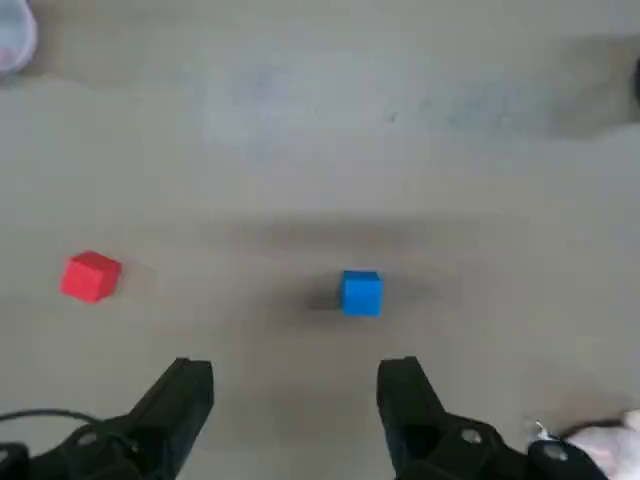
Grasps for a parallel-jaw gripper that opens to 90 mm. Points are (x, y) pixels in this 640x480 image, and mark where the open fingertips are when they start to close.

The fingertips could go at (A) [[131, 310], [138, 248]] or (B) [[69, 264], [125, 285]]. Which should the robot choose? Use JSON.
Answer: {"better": "B", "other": "misses"}

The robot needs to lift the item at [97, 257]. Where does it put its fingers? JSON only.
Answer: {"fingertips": [[64, 265], [128, 284]]}

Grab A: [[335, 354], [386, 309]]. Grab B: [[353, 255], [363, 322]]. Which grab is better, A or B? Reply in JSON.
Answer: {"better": "B", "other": "slips"}

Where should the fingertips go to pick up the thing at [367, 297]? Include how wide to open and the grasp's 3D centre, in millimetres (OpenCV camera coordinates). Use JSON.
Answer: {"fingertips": [[331, 289], [388, 290]], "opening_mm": 58, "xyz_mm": [38, 46, 395]}

